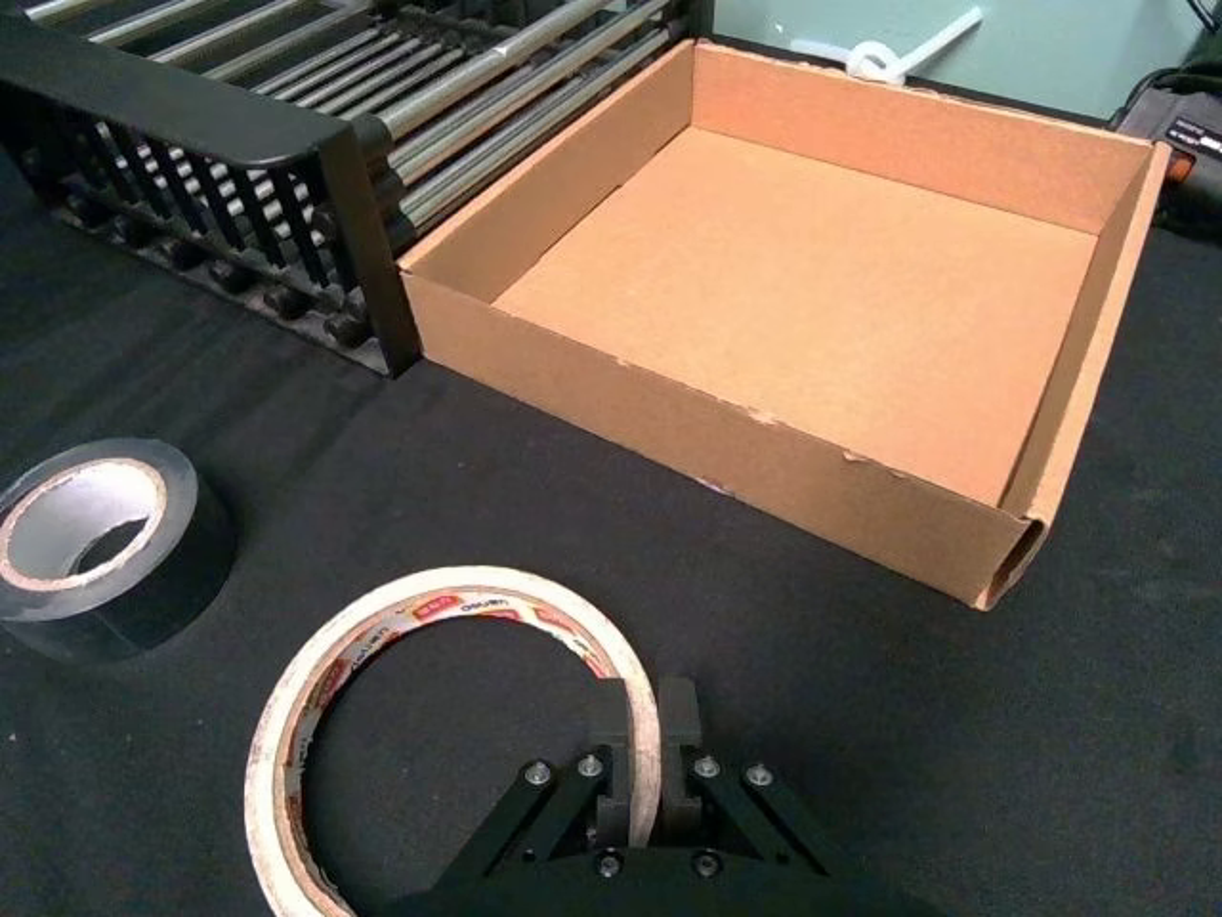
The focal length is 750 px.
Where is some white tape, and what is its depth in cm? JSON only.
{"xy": [430, 597], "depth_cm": 19.4}
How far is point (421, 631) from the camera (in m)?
0.200
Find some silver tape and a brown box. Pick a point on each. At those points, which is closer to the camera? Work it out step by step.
Silver tape: pixel (134, 545), depth ≈ 19.2 cm
Brown box: pixel (833, 295), depth ≈ 28.2 cm
Depths: 19.2 < 28.2
Closer: silver tape
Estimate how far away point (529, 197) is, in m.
0.282
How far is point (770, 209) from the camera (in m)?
0.321
